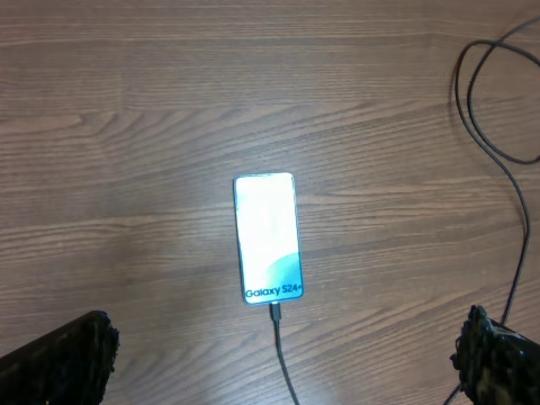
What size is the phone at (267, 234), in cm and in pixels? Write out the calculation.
Real span ≈ 15.5 cm
Edges: (262, 175), (273, 300)
Span in the image = √((273 - 262)² + (300 - 175)²) = 125 px
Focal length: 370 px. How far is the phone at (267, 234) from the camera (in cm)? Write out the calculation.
Distance = focal length · real span / span in the image = 370 · 15.5 / 125 = 45.9 cm
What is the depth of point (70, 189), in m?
0.411
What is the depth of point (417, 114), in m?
0.527
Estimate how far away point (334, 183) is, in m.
0.488
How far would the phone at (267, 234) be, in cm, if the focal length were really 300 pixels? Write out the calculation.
Distance = focal length · real span / span in the image = 300 · 15.5 / 125 = 37.2 cm
